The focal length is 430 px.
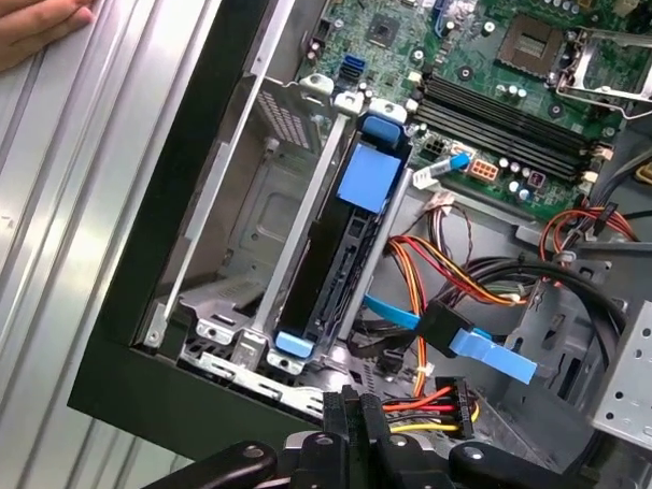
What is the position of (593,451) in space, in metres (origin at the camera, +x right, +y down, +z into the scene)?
(0.129, 0.100, 0.202)

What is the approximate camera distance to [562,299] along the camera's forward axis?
0.286m

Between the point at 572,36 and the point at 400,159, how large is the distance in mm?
231

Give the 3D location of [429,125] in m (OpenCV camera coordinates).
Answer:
(0.079, -0.091, 0.325)

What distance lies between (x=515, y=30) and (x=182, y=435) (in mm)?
354

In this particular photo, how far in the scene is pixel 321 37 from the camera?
12.74 inches

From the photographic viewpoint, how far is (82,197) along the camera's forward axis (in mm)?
357

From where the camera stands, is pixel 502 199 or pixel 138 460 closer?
pixel 502 199

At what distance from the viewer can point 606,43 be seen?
323mm

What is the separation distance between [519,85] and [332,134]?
0.210 metres

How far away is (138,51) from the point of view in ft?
1.161

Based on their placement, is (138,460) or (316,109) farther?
(138,460)

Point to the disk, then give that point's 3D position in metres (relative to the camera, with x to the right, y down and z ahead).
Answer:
(341, 254), at (0.007, 0.004, 0.197)

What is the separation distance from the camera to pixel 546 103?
32.7 cm

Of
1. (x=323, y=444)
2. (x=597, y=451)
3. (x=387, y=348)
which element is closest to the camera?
(x=323, y=444)

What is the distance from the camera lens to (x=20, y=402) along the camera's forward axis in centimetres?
36.4

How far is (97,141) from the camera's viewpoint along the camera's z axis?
35.6 centimetres

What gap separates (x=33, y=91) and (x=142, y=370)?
30.4cm
